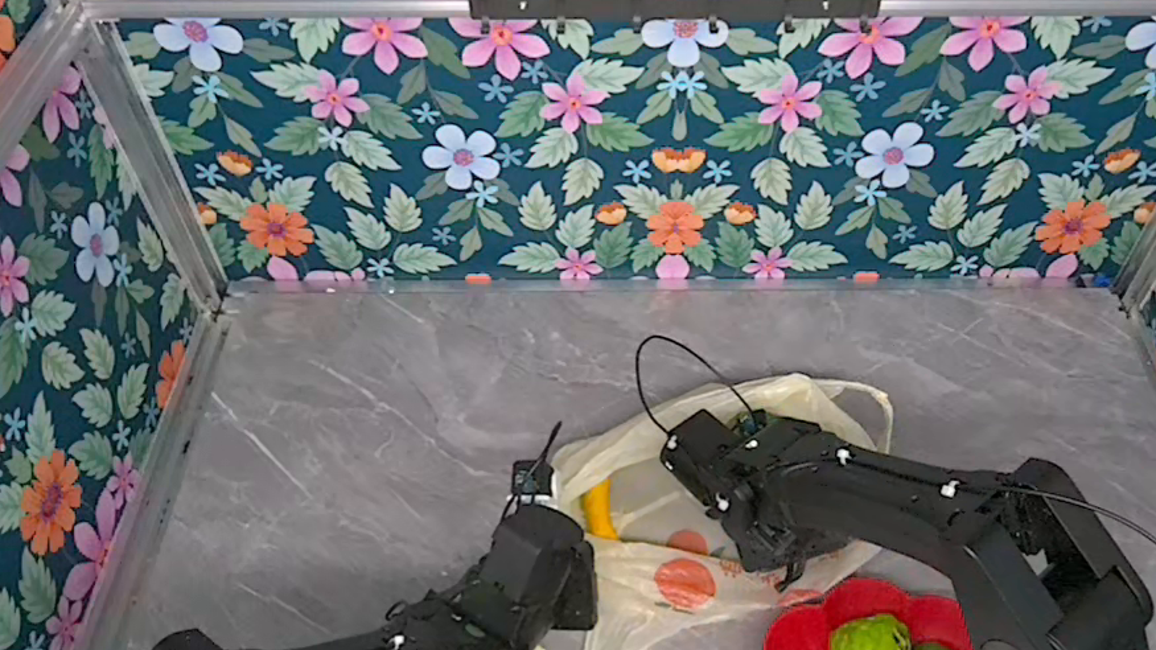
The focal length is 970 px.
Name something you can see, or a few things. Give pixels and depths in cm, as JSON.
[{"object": "black hook rail", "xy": [634, 7], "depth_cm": 92.6}]
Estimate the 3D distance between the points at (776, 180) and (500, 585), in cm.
64.6
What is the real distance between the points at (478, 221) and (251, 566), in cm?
48.3
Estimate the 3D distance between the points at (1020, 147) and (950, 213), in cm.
11.2
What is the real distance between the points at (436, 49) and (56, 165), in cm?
39.4
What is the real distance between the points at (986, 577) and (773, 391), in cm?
44.4
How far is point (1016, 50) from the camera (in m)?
1.020
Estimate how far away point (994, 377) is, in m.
1.151
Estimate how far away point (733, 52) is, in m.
1.023
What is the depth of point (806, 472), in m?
0.699
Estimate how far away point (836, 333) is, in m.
1.192
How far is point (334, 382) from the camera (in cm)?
114.5
